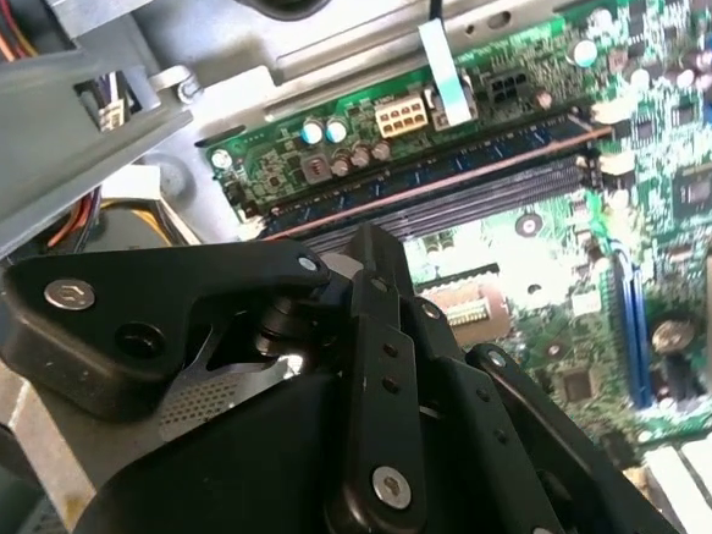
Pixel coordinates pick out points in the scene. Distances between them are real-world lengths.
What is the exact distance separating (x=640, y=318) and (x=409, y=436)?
204mm

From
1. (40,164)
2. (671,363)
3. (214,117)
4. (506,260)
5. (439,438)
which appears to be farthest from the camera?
(671,363)

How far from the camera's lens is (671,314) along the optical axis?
237mm

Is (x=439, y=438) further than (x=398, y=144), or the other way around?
(x=398, y=144)

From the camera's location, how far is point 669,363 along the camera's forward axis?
0.817 feet

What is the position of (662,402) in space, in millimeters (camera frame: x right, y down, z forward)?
(170, 75, 265)

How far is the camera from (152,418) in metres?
0.070

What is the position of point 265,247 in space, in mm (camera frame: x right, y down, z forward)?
(-20, -4, 108)

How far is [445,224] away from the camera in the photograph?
214 millimetres

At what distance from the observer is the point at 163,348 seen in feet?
0.229

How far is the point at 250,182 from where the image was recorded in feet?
0.703

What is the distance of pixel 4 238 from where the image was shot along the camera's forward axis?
0.101m

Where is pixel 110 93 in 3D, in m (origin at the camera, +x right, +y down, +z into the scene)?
(-0.097, -0.069, 0.190)

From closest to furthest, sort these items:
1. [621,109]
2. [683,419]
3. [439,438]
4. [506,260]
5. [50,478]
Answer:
[50,478] < [439,438] < [621,109] < [506,260] < [683,419]

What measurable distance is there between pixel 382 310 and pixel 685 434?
0.270m

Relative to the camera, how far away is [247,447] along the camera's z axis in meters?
0.067

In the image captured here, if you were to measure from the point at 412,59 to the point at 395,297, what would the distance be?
0.397ft

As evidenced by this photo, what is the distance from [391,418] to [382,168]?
143 mm

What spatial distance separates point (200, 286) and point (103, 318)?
0.020 m

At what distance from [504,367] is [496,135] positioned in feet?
0.363

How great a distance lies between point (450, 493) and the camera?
0.241 ft

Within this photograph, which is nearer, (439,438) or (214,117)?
(439,438)
